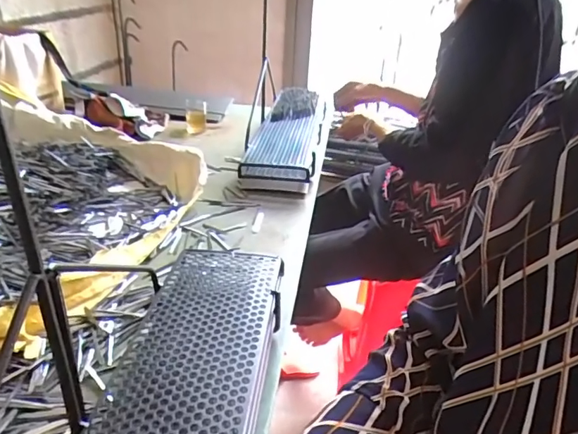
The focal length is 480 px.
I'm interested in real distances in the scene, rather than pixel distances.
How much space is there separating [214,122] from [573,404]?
4.426ft

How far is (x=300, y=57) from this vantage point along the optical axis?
2451mm

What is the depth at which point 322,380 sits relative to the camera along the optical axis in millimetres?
1365

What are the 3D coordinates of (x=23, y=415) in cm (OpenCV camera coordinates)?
(-28.3, 21.1, 50.5)

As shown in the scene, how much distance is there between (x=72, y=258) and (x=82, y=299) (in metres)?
0.145

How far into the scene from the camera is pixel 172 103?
4.911 feet

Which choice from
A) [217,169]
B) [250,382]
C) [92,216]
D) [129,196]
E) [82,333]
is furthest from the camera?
[217,169]

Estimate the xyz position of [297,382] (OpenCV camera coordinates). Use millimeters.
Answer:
(23, 466, 1338)

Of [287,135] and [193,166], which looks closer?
[193,166]

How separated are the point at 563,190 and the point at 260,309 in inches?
15.32

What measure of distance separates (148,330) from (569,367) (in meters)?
0.416

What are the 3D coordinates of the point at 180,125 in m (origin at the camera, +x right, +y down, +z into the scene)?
(-0.326, -0.276, 1.427)

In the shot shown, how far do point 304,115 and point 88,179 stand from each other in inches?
23.61

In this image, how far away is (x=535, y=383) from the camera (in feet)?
0.826

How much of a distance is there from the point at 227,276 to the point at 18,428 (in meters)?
0.278

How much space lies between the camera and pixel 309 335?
4.578 ft

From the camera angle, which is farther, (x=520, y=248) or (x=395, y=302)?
(x=395, y=302)

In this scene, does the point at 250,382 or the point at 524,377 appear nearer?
the point at 524,377

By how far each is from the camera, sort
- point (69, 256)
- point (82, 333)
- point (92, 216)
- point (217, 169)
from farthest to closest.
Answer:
point (217, 169) > point (92, 216) > point (69, 256) > point (82, 333)

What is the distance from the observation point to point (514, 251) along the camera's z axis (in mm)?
262

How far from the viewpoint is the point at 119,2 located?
2.319m

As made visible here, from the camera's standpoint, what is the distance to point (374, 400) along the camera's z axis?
0.338 m

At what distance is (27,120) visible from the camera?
1198mm
